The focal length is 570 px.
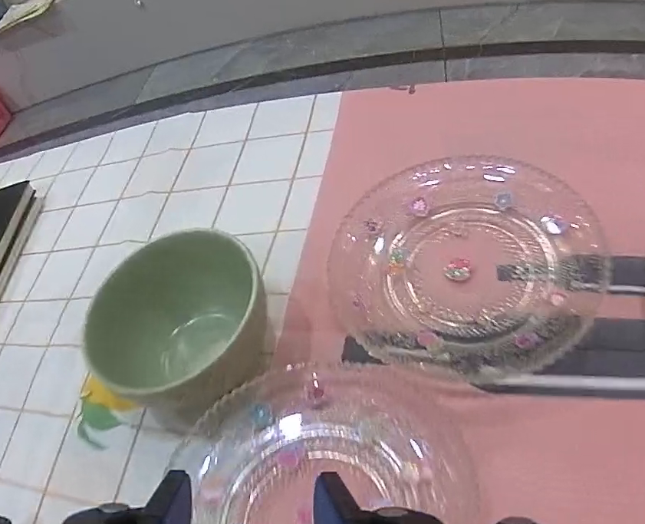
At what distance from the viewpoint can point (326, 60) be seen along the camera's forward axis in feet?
4.182

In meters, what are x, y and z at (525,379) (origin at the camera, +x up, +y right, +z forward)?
(-0.052, 0.096, 0.254)

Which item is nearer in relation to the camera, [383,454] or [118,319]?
[383,454]

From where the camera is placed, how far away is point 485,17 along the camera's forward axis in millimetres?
1239

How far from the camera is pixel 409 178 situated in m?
0.346

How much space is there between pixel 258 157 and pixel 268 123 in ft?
0.131

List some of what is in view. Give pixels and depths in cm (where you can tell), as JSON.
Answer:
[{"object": "clear glass plate", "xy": [274, 496]}, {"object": "green bowl", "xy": [179, 323], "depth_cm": 31.3}]

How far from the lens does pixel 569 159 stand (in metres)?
0.332

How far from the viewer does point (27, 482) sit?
0.290 metres

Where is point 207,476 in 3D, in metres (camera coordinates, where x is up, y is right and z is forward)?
(-0.104, -0.056, 0.264)

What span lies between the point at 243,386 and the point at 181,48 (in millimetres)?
1401

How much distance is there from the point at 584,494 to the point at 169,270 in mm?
235

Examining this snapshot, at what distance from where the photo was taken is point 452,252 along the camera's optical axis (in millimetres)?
312

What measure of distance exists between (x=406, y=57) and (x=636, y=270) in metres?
1.032

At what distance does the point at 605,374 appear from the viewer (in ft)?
0.799

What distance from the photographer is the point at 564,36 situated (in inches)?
44.43

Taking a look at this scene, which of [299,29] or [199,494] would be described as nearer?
[199,494]
